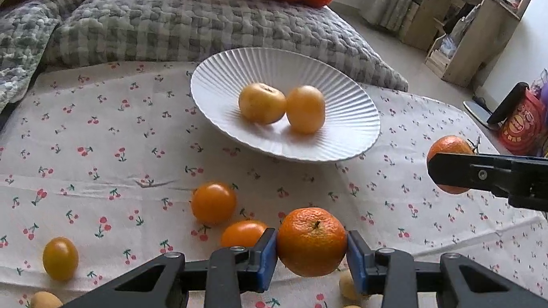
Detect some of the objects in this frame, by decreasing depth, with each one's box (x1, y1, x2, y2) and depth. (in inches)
white plate: [191, 48, 381, 163], 13.0 in
yellow round fruit: [286, 86, 326, 134], 12.0 in
yellow round fruit: [238, 83, 286, 125], 11.4 in
orange tomato: [191, 182, 236, 225], 8.5 in
orange tomato: [220, 220, 268, 248], 8.0 in
orange tomato: [427, 135, 474, 194], 6.6 in

